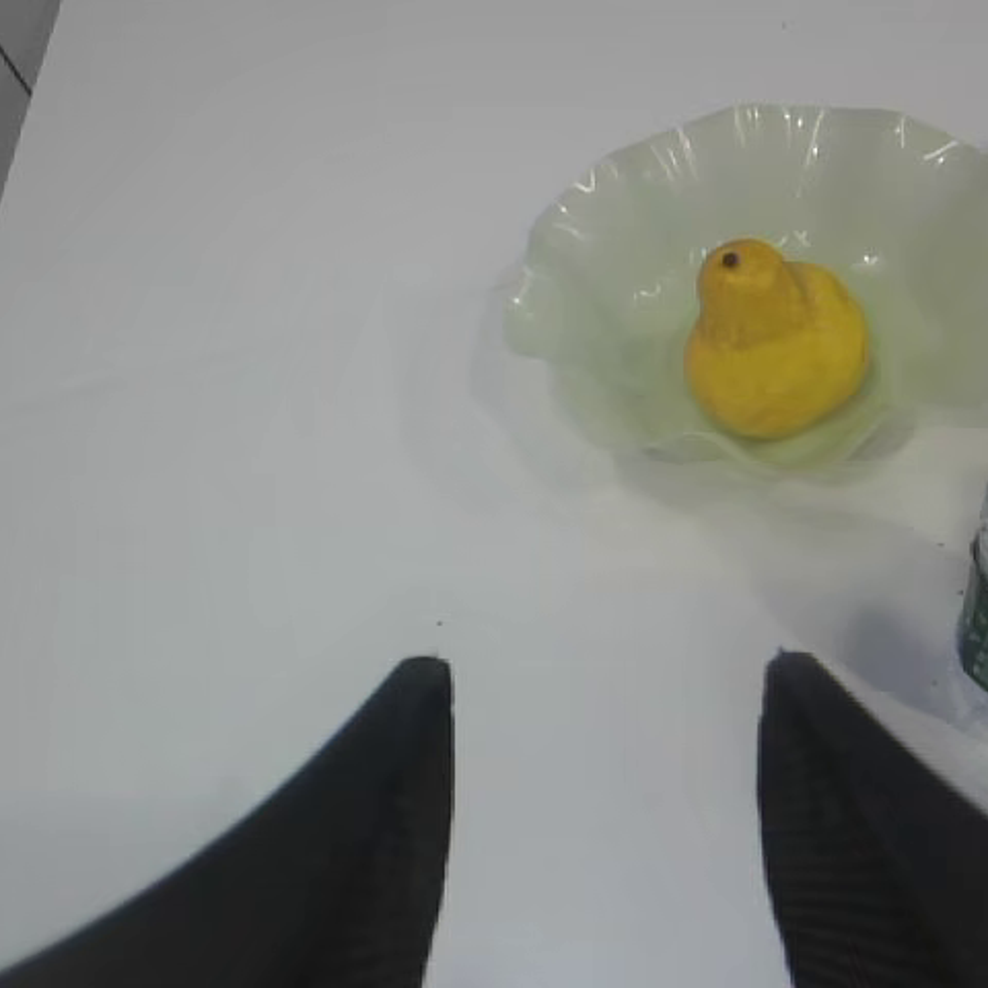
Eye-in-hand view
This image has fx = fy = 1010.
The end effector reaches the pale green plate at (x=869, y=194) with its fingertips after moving 12.6 centimeters right, 1.9 centimeters up and 38.4 centimeters forward.
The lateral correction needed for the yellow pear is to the right.
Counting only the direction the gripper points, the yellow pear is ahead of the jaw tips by 27.6 centimeters.
